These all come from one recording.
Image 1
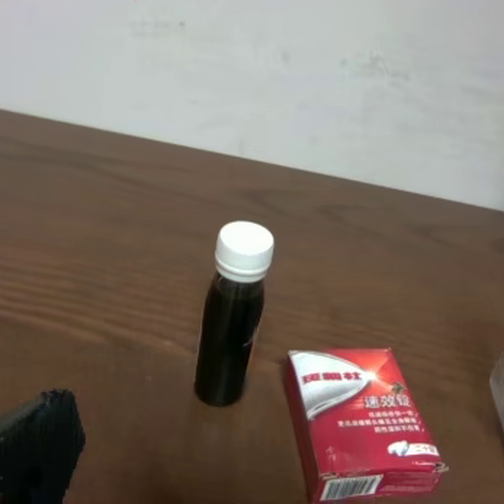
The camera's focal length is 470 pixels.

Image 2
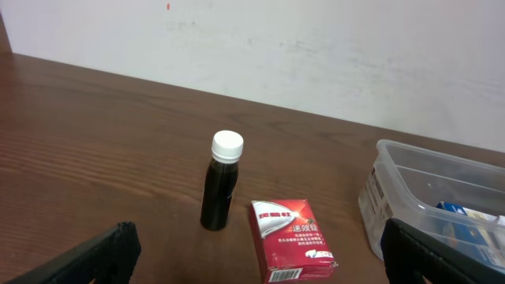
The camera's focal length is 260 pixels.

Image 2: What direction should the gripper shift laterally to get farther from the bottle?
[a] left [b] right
[b]
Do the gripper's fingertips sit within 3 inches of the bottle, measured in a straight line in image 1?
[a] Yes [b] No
[b]
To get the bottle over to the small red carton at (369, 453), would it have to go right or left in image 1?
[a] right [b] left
[a]
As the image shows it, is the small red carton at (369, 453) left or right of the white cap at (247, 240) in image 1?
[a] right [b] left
[a]
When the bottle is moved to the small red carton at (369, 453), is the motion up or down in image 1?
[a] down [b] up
[a]
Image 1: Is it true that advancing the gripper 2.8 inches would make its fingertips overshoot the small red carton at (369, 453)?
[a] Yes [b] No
[b]
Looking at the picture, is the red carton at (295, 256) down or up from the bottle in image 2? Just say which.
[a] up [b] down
[b]
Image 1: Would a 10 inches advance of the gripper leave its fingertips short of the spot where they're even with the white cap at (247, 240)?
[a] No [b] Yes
[a]
